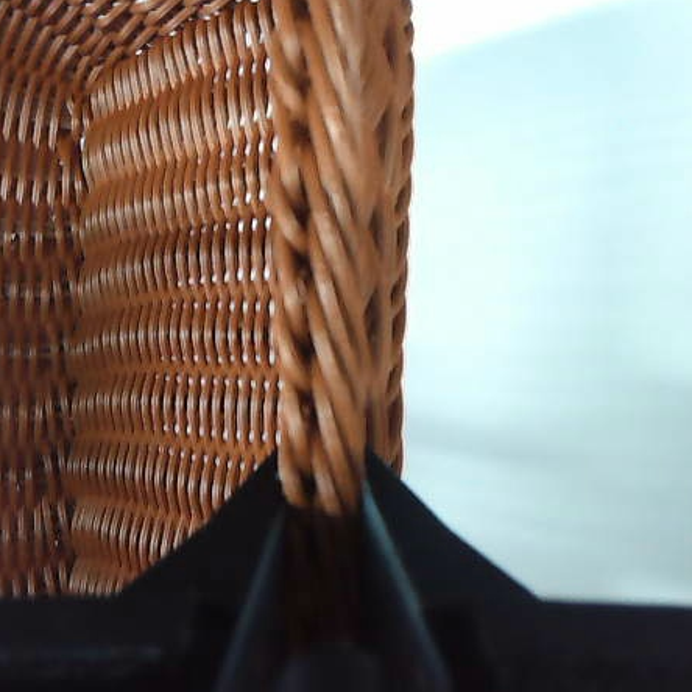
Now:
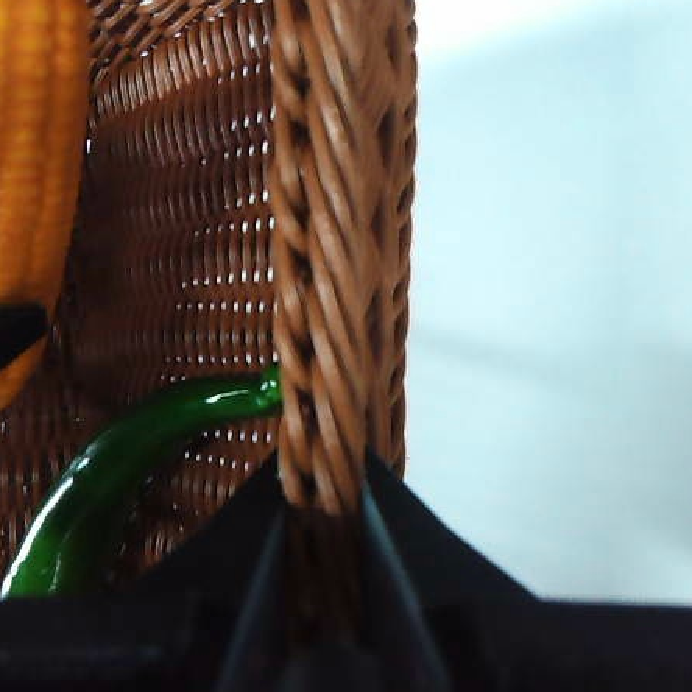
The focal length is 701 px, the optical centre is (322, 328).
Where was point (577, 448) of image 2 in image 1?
hidden
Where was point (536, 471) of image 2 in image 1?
hidden
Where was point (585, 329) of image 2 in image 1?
hidden
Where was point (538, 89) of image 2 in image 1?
hidden
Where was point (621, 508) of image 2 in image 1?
hidden
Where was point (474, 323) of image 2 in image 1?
hidden
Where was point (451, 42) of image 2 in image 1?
hidden
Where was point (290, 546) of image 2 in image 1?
on the gripper
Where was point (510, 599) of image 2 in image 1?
on the gripper
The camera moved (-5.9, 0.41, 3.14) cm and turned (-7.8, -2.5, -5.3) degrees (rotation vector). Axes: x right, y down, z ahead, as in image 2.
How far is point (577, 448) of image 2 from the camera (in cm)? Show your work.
In image 1: hidden, so can't triangulate
Depth by eye ~ 27.3 cm
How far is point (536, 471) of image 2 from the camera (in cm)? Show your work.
In image 1: hidden, so can't triangulate
Depth by eye ~ 28.0 cm
